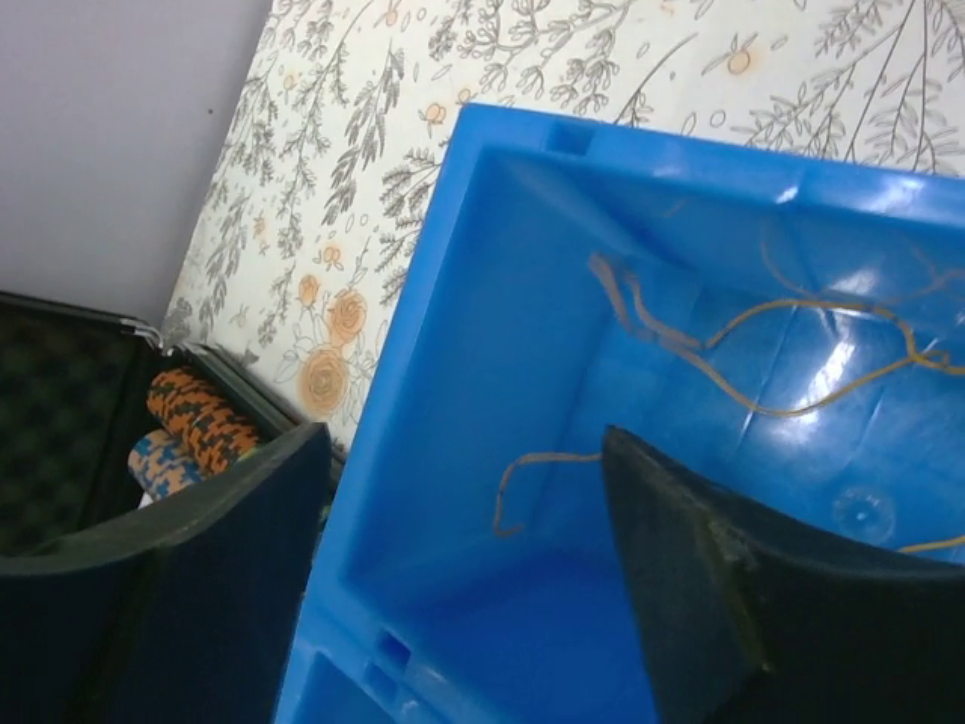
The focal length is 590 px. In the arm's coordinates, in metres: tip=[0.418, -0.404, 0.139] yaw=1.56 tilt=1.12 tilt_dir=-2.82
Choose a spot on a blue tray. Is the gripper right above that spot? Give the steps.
Blue tray: at (450, 622)
Spot straight below the gripper: (617, 445)
Gap right in the picture ≈ -0.019 m
Gap up in the picture ≈ -0.052 m
Picture right, in the arm's axes = (cos(yaw), sin(yaw)) = (cos(1.56), sin(1.56)) = (0.011, 1.000)
Picture up, in the arm's axes = (-sin(yaw), cos(yaw)) = (-1.000, 0.011)
Move = gap right × picture right + gap up × picture up = -0.019 × (0.011, 1.000) + (-0.052) × (-1.000, 0.011) = (0.052, -0.020) m
Goal = tip + move = (0.418, -0.404) + (0.052, -0.020) = (0.470, -0.424) m
Length of the move = √(0.052² + (-0.020)²) = 0.056 m
Lined up (within 0.02 m)? 0.056 ≥ 0.02, so no
